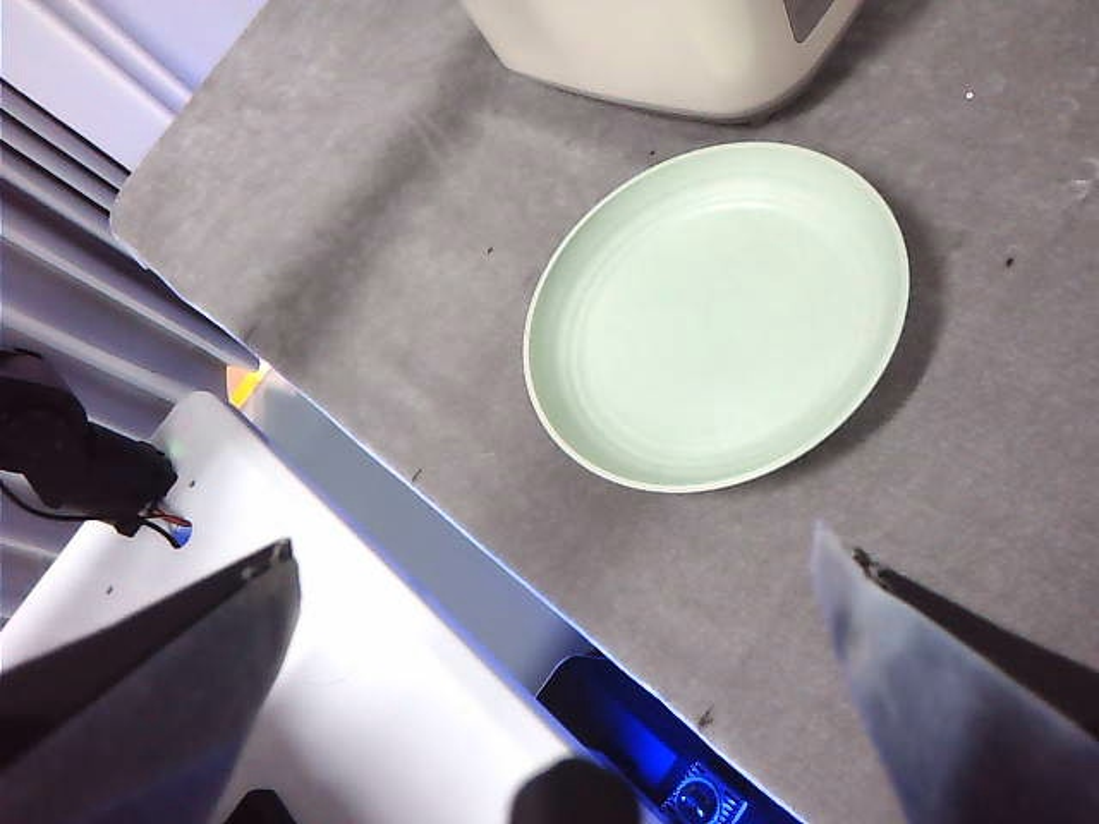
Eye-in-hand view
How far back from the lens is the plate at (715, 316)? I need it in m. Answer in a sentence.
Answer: Measured from the camera, the plate at (715, 316) is 0.407 metres away.
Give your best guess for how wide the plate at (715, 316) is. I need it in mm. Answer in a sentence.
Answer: The span of the plate at (715, 316) from edge to edge is 195 millimetres.
